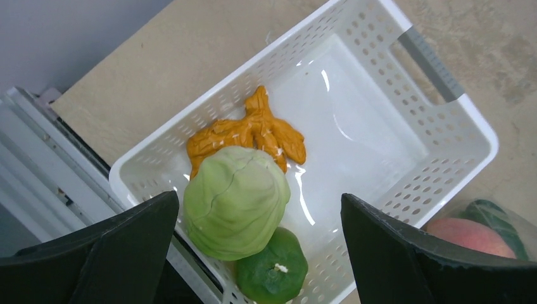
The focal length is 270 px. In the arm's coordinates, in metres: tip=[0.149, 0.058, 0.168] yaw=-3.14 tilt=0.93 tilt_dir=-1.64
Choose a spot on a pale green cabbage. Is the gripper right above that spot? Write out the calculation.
Pale green cabbage: pixel (237, 193)
Spot straight below the gripper: (254, 192)
Gap right in the picture: about -0.013 m
Gap up in the picture: about -0.001 m
Picture right, in the arm's axes = (cos(yaw), sin(yaw)) = (cos(-3.14), sin(-3.14)) = (-1.000, -0.002)
Picture up, in the arm's axes = (-sin(yaw), cos(yaw)) = (0.002, -1.000)
Move = gap right * picture right + gap up * picture up = -0.013 * (-1.000, -0.002) + (-0.001) * (0.002, -1.000) = (0.013, 0.001) m
Target = tip + move = (0.149, 0.058) + (0.013, 0.001) = (0.162, 0.059) m
Length of the move = sqrt(0.013^2 + 0.001^2) = 0.013 m
Lined up (within 0.02 m)? 0.013 < 0.02, so yes
